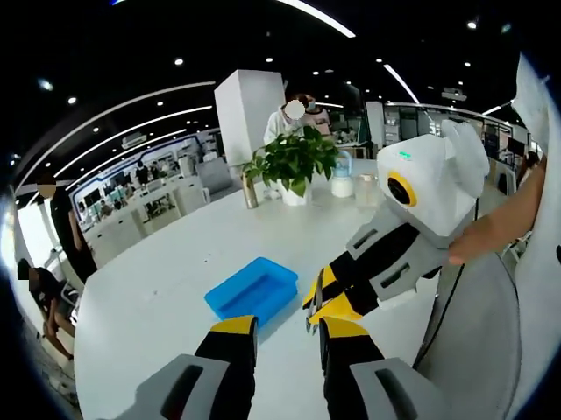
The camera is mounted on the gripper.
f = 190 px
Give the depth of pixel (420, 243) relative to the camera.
11.6 cm.

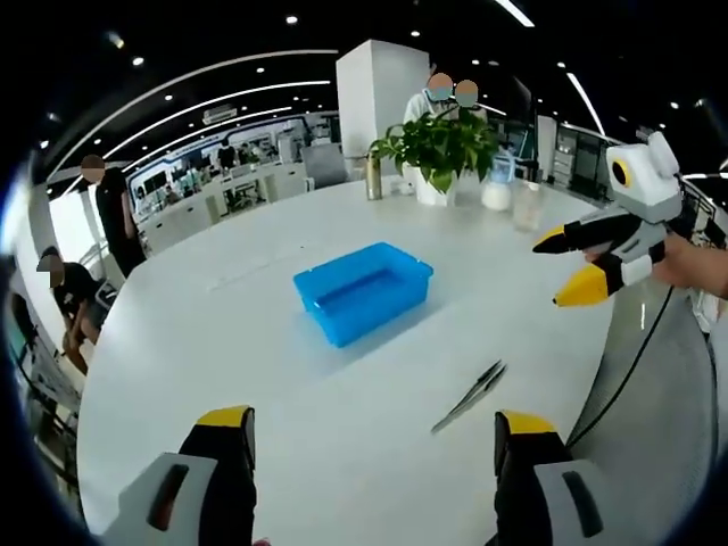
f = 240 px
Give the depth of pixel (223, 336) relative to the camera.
31.9 cm.

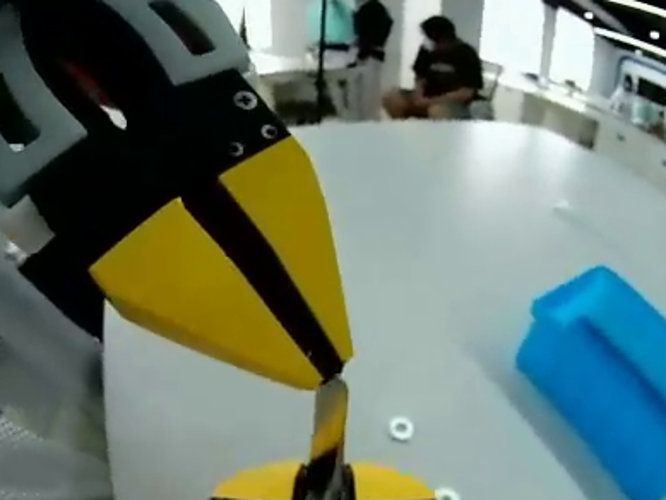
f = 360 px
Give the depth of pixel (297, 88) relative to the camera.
238.5 cm.

